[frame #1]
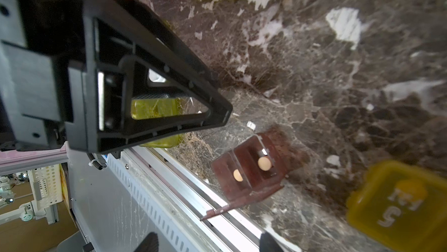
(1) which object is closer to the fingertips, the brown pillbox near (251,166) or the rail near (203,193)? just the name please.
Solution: The brown pillbox.
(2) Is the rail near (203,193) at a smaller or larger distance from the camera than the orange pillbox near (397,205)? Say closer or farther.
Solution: Farther.
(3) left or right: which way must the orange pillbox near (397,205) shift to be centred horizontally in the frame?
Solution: Left.
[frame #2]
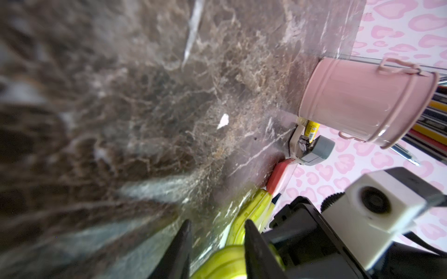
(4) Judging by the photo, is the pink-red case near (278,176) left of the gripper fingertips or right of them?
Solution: Right.
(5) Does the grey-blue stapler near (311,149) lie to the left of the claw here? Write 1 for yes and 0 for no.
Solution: 0
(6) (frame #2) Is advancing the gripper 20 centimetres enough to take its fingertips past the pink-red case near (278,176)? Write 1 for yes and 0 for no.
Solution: 1
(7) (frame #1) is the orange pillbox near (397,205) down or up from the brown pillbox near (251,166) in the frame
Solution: Down.
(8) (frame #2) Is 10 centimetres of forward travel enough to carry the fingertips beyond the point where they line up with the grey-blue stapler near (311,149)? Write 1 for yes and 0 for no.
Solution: 0
